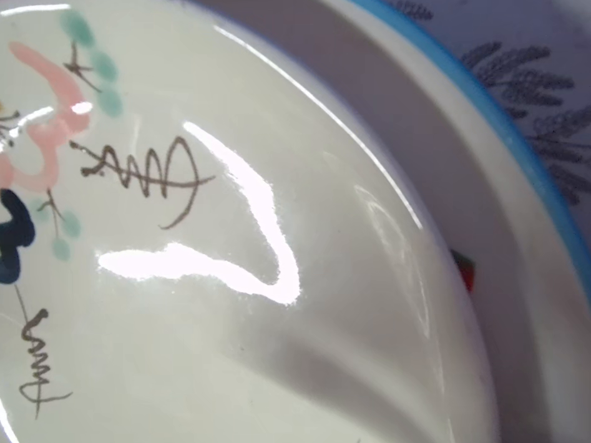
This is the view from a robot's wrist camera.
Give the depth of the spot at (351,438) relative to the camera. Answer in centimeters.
10.3 centimeters

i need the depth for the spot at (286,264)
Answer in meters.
0.103 meters

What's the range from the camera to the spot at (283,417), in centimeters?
11.5 centimeters

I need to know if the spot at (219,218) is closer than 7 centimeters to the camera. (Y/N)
N

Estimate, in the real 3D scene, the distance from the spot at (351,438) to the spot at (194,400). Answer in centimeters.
5.2 centimeters

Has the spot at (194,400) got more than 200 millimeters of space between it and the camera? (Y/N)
N

